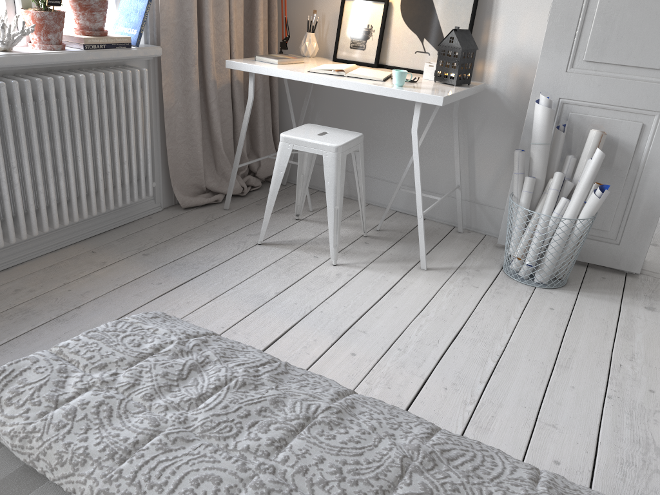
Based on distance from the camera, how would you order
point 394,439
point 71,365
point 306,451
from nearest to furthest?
point 306,451 < point 394,439 < point 71,365

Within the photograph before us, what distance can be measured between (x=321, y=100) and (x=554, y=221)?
150 cm

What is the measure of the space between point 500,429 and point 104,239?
188 centimetres

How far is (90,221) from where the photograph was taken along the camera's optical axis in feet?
8.64

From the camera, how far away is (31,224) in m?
2.23

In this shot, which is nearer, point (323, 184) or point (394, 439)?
point (394, 439)

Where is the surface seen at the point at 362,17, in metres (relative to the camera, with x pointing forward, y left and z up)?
(2.93, -0.17, 1.17)

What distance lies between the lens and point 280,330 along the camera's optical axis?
2048mm

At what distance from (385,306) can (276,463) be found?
161 cm

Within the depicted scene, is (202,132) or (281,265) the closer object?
(281,265)

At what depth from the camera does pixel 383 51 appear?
9.67 feet

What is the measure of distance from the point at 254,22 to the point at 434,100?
1.25m

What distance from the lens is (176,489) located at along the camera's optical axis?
2.11 feet

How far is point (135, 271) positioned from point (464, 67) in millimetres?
1689

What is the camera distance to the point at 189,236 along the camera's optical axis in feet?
8.90

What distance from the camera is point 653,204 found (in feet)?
8.49

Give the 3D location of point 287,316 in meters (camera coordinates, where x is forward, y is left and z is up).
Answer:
(2.14, 0.16, -0.26)

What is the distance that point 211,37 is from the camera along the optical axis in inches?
108

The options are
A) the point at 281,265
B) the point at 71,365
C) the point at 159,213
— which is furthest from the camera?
the point at 159,213

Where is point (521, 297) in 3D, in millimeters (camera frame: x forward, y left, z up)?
(2446, -821, -222)

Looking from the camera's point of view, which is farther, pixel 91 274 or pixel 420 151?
pixel 420 151

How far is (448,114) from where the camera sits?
117 inches

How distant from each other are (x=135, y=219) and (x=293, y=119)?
961 mm
